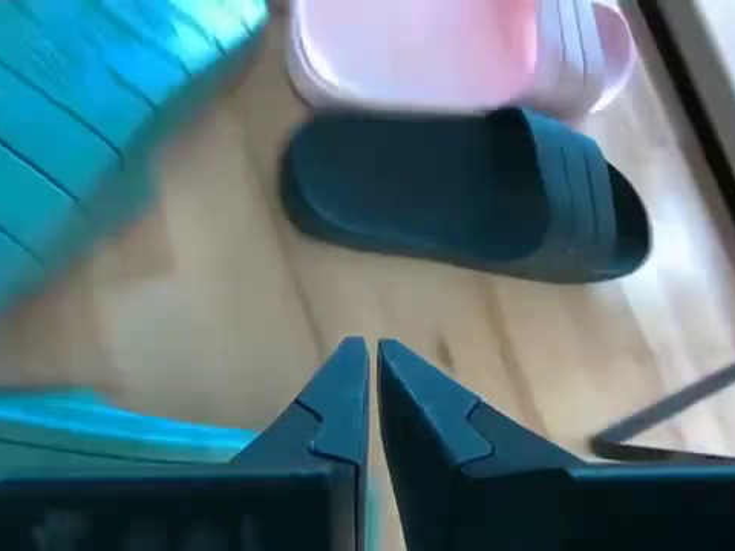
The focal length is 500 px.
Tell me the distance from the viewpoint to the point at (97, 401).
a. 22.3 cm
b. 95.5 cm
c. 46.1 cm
a
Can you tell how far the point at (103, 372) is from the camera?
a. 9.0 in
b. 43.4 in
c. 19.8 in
a
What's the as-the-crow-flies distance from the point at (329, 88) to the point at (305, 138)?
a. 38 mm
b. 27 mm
a
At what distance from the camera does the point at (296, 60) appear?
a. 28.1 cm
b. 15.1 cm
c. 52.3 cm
a
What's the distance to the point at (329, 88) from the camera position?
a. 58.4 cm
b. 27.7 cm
b
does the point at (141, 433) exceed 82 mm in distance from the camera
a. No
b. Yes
b
